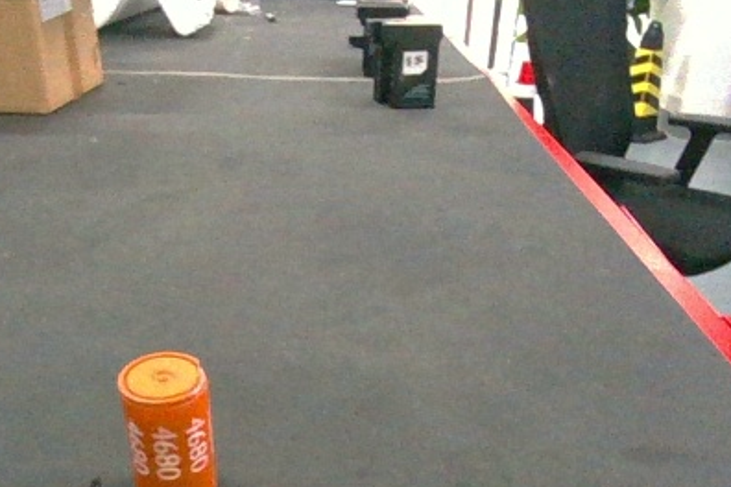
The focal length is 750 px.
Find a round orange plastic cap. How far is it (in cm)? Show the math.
Position in the image: (167, 377)
Edge pixels: (119, 378), (203, 378)
Size in pixels = 203 - 119 = 84 px
True size ≈ 4.3 cm
Distance = focal length * true size / size in pixels = 750 * 4.3 / 84 = 38.4 cm
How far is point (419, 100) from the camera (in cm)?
124.4
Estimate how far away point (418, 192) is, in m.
0.89
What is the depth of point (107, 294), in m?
0.64
